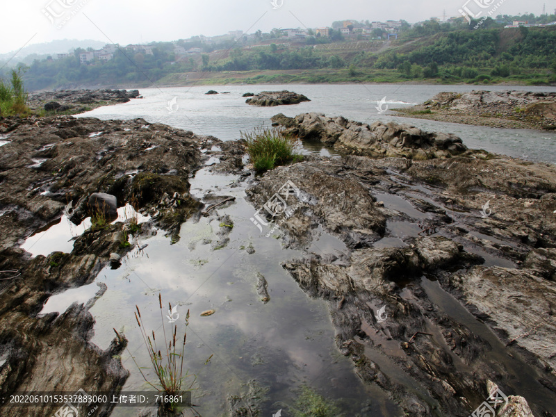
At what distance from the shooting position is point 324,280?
16.1 ft

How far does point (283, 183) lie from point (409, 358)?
6.07m

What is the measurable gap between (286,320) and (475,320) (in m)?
2.53

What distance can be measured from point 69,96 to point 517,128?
5793 centimetres

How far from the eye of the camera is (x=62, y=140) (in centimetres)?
1368

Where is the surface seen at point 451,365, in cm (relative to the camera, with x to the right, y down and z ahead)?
(194, 176, 337)

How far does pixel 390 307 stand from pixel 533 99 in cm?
2506

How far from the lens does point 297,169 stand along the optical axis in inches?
369

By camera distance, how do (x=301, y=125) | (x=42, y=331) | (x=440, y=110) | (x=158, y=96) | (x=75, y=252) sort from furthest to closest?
(x=158, y=96) > (x=440, y=110) > (x=301, y=125) > (x=75, y=252) > (x=42, y=331)

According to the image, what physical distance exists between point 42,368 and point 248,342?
7.13 feet

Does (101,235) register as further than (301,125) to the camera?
No

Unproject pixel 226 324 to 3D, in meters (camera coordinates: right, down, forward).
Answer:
(-0.69, 1.55, 4.05)

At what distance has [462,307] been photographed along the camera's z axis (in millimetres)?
4277

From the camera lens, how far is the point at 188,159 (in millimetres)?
12368

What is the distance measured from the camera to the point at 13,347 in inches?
131

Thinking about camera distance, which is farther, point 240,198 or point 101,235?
point 240,198

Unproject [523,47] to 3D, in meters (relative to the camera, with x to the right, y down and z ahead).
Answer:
(53.28, -34.89, 65.35)

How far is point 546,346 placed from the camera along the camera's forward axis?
3.50m

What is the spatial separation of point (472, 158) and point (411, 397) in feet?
36.4

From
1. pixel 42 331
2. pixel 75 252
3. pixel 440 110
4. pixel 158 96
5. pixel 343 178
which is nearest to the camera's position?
pixel 42 331

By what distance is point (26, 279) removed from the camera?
4.67 m

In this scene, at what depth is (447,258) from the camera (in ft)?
16.6

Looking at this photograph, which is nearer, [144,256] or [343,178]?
[144,256]
